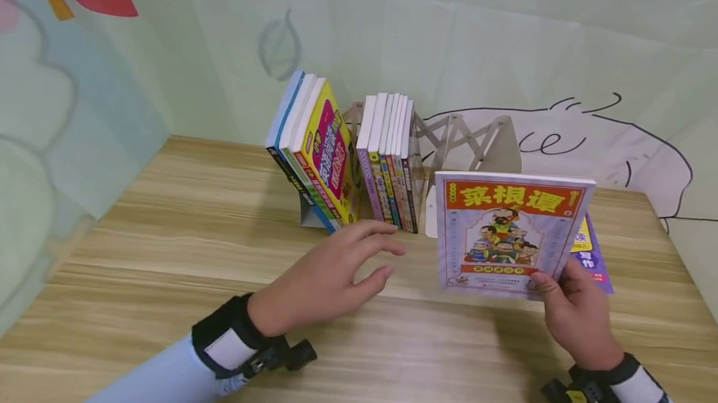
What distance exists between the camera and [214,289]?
48.1 cm

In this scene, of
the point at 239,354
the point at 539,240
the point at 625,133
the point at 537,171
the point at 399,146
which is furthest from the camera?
the point at 537,171

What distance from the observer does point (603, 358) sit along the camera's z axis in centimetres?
32.7

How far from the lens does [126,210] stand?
1.857 feet

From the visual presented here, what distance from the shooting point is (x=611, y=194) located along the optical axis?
0.621 metres

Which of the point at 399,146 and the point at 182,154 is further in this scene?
the point at 182,154

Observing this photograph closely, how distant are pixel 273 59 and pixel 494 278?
0.478 meters

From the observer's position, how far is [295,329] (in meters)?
0.466

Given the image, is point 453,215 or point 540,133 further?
point 540,133

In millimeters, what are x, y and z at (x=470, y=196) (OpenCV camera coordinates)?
(117, -6, 330)

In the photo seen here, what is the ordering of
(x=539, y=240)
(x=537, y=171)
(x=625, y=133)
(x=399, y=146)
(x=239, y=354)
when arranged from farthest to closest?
1. (x=537, y=171)
2. (x=625, y=133)
3. (x=399, y=146)
4. (x=539, y=240)
5. (x=239, y=354)

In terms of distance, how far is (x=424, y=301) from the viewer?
1.615 ft

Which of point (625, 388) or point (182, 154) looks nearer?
point (625, 388)

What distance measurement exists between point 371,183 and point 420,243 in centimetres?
17.6

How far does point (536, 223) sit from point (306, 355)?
288 mm

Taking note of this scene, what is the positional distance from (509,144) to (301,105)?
12.85 inches

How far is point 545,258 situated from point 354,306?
229 mm

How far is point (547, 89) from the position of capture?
487 mm

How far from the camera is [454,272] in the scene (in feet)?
1.366

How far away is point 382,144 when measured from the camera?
1.351 feet

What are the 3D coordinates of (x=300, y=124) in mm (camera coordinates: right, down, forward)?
(-70, -104, 398)

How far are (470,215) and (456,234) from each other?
34 mm

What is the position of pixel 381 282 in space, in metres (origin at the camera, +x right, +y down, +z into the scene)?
(0.024, 0.094, 0.345)
